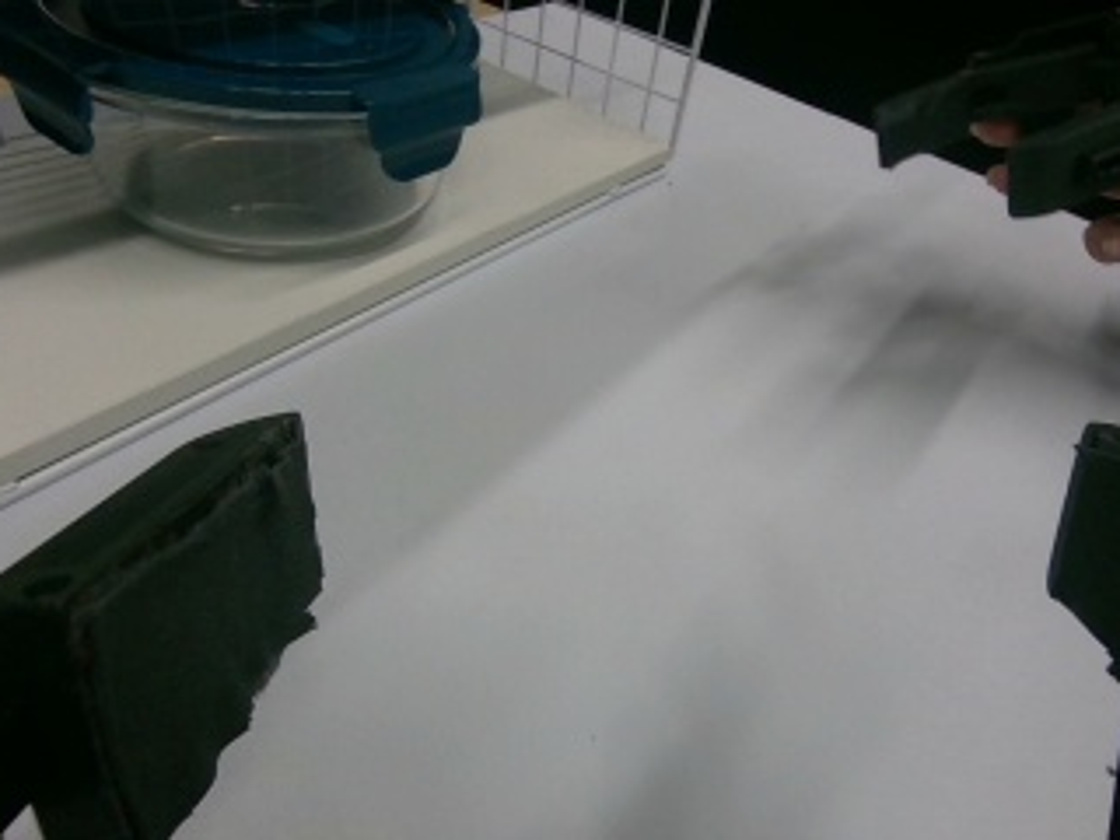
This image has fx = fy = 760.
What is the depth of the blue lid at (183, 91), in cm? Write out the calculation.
Real span ≈ 14.2 cm
Opposite edges: (19, 91), (477, 91)
Apparent span = 477 - 19 = 458 px
Depth = focal length * real span / apparent span = 760 * 14.2 / 458 = 23.6 cm
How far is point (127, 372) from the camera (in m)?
0.220
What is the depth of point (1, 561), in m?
0.184
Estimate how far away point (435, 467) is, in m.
0.234
